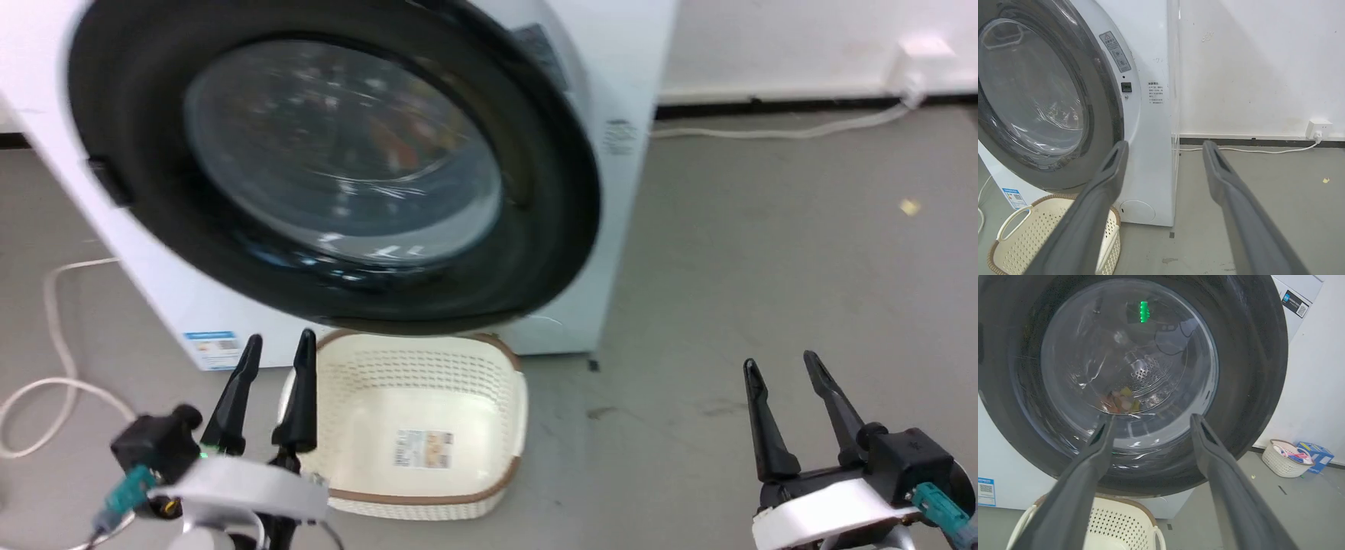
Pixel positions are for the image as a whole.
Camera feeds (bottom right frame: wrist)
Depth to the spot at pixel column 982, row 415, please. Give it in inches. 13.1 inches
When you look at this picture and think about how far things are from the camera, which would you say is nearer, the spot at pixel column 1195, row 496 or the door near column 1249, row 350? The door near column 1249, row 350
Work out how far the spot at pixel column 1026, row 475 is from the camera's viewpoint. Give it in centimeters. 42.4 centimeters
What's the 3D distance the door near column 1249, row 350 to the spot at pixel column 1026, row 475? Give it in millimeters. 542 millimeters
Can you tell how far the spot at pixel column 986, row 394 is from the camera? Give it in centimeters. 28.8 centimeters
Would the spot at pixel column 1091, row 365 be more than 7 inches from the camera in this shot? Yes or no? Yes
